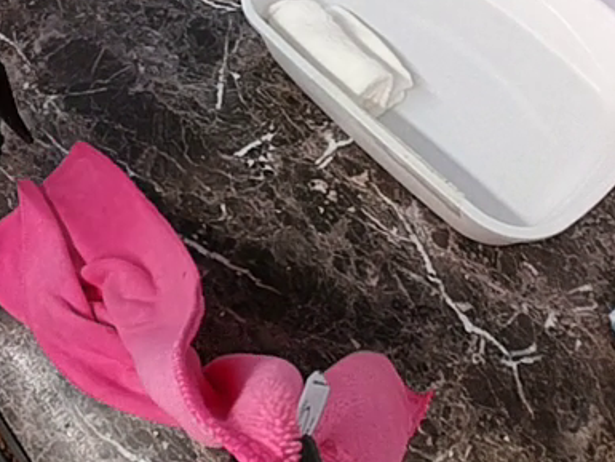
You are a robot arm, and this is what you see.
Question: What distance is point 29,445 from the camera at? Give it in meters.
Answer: 0.375 m.

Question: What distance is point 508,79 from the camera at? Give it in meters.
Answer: 0.497 m.

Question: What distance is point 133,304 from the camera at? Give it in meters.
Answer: 0.385 m.

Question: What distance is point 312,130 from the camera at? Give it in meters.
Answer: 0.484 m.

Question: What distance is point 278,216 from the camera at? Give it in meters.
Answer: 0.451 m.

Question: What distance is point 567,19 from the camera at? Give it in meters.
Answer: 0.478 m.

